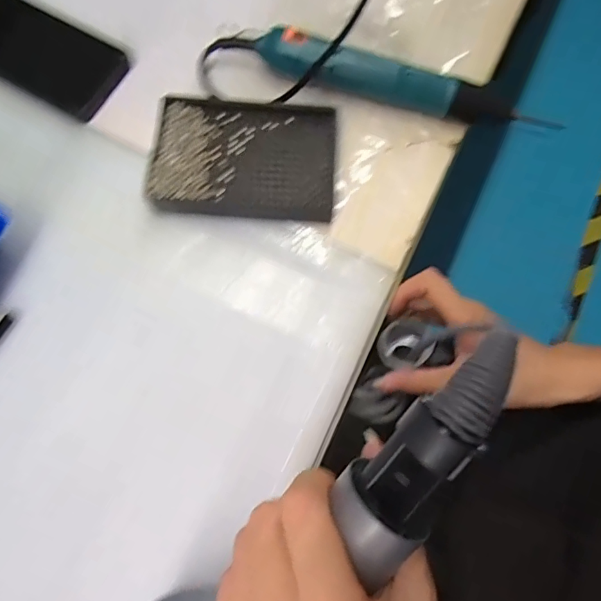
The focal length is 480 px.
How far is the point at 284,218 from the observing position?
36.3 cm

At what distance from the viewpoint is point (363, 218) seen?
372 millimetres

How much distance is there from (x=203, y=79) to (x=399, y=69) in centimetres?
16.1

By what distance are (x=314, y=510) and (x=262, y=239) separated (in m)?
0.22

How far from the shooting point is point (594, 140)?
931 mm

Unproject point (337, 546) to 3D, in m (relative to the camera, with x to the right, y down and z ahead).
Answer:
(0.013, 0.088, 0.172)

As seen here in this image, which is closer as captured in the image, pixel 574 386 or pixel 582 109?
pixel 574 386

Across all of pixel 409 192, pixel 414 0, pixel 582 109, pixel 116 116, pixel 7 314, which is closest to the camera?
pixel 7 314

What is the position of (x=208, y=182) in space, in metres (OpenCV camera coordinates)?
(-0.069, -0.088, 0.354)

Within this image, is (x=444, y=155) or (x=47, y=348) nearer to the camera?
(x=47, y=348)

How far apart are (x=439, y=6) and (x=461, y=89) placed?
118 millimetres

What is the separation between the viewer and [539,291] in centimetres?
119.4

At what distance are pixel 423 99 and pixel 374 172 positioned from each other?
2.82 inches

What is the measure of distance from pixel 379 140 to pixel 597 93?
0.69 meters

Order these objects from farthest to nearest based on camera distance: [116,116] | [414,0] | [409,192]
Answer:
[116,116] → [414,0] → [409,192]

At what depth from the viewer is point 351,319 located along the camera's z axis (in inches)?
13.84

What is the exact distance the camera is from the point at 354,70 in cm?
37.2

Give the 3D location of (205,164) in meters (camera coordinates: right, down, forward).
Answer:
(-0.072, -0.104, 0.360)

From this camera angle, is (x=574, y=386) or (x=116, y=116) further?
(x=116, y=116)

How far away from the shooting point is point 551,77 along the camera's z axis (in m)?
0.78

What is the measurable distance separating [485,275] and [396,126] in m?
0.81

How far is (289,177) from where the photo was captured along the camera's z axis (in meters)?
0.36

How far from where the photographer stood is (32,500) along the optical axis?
13.83 inches
